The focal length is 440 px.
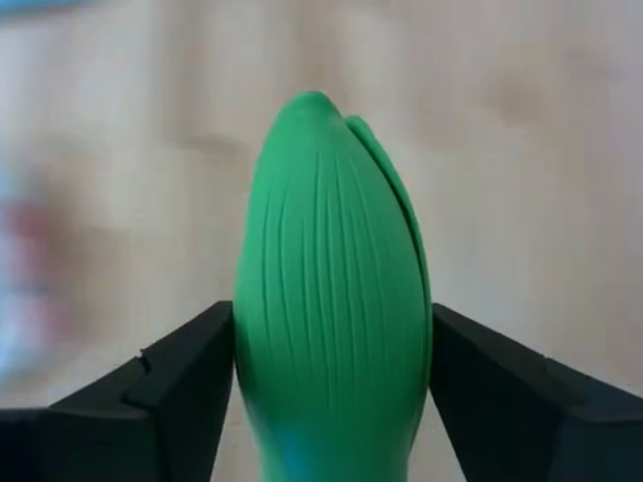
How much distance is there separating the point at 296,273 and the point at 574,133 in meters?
0.20

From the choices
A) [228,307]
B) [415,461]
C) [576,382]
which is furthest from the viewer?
[415,461]

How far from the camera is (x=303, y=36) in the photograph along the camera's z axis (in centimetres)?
25.7

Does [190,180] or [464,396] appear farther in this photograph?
[190,180]

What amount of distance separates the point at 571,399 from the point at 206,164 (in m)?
0.22

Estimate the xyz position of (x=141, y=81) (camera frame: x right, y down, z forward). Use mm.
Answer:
(-113, -100, 262)

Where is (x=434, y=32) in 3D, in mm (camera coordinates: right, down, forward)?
(63, -117, 249)

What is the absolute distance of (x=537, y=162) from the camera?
22.7cm

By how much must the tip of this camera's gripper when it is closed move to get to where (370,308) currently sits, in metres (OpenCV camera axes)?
(0.008, -0.007, -0.022)

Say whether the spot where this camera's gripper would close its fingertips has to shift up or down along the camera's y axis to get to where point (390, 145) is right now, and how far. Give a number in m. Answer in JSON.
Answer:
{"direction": "up", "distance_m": 0.071}

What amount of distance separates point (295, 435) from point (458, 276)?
0.487 feet

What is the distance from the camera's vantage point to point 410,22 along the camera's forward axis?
252 millimetres

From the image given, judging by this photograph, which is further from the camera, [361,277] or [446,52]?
[446,52]

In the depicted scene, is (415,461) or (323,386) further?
(415,461)

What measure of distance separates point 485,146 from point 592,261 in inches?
2.95

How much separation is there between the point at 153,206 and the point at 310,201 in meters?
0.18

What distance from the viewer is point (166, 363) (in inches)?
2.72

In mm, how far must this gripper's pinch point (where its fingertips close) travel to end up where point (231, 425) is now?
135

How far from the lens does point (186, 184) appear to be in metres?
0.24

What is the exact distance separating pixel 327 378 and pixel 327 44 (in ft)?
0.72

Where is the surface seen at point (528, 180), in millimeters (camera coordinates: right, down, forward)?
(103, -31, 225)

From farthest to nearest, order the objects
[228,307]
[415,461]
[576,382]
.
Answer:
[415,461], [228,307], [576,382]

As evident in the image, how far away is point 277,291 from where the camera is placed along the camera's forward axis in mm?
88

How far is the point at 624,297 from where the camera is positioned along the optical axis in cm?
20.9

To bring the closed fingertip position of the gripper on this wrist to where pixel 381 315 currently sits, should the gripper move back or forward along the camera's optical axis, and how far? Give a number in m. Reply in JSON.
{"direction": "back", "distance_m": 0.022}

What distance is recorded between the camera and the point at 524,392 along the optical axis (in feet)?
0.22

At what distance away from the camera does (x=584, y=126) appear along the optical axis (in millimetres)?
229
